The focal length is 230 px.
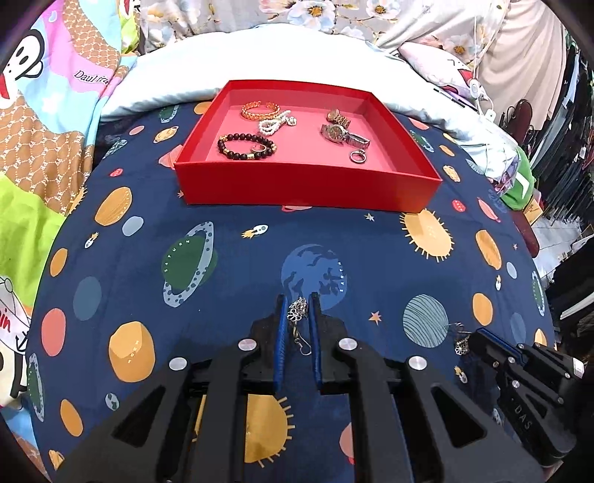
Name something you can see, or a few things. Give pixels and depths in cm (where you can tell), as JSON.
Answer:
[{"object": "silver flower earring", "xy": [297, 314]}, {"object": "cartoon monkey blanket", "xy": [44, 111]}, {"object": "red tray", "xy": [297, 185], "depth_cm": 18.5}, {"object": "orange chain bracelet", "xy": [259, 109]}, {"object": "ring", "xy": [358, 156]}, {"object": "dark bead bracelet", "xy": [244, 145]}]

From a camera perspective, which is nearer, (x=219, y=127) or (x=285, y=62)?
(x=219, y=127)

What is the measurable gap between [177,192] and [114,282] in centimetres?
11.0

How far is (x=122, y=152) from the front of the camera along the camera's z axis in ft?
0.80

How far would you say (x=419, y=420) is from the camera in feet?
0.14

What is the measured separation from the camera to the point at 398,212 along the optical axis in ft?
0.71

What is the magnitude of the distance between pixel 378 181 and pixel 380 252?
6.1cm

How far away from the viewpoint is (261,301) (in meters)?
0.16

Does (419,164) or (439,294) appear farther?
(419,164)

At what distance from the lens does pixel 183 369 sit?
62 millimetres

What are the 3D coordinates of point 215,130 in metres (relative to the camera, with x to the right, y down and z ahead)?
(-0.107, -0.145, 0.259)

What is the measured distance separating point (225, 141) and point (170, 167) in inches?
3.00

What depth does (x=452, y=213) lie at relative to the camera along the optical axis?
23.5 centimetres

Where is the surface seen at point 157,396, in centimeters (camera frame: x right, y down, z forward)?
(-4.4, 4.9, 5.0)

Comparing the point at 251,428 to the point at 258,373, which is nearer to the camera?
the point at 258,373

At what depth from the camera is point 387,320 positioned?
15.9cm

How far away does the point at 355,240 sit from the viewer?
0.635ft

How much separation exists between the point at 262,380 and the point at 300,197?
0.515 ft
